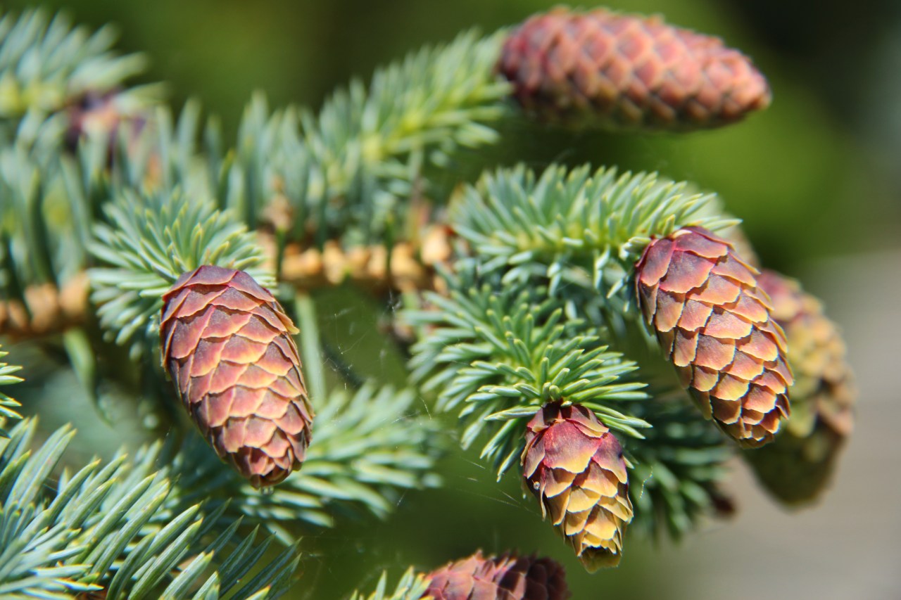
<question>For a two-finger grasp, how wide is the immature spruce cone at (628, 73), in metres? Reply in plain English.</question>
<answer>Edge to edge, the immature spruce cone at (628, 73) spans 0.018 metres.</answer>
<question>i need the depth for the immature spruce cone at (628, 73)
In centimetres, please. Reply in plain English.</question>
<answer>The camera sees the immature spruce cone at (628, 73) at a depth of 16.0 centimetres.</answer>
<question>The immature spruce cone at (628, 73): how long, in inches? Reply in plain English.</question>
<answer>The true length of the immature spruce cone at (628, 73), not its pixel size, is 1.7 inches.</answer>
